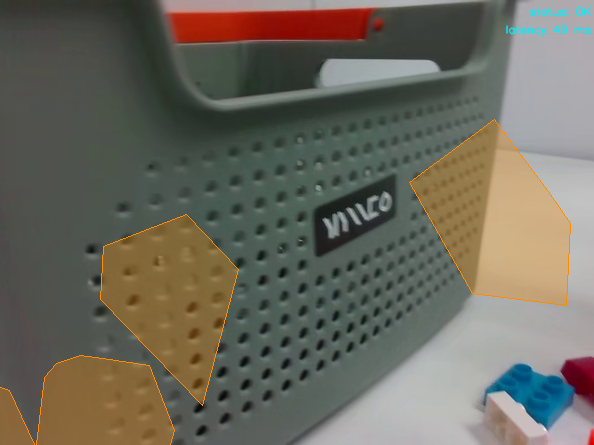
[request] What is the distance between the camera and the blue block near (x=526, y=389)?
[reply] Roughly 278 millimetres.
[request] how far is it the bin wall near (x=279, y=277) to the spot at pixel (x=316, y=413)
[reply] My estimate is 77 millimetres.
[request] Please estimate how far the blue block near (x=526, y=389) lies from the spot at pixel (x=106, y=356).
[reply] I'd say 204 millimetres.
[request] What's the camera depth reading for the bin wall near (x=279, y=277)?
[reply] Maybe 219 millimetres.
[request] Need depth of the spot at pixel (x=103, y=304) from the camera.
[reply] Estimated at 169 millimetres.
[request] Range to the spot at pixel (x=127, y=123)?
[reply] Depth: 160 millimetres.
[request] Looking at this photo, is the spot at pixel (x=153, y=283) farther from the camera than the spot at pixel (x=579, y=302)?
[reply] No
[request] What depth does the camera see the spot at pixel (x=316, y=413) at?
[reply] Depth: 256 millimetres.
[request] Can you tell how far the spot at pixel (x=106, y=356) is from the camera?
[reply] 174 millimetres.
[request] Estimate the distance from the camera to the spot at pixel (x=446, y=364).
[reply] Roughly 318 millimetres from the viewpoint.
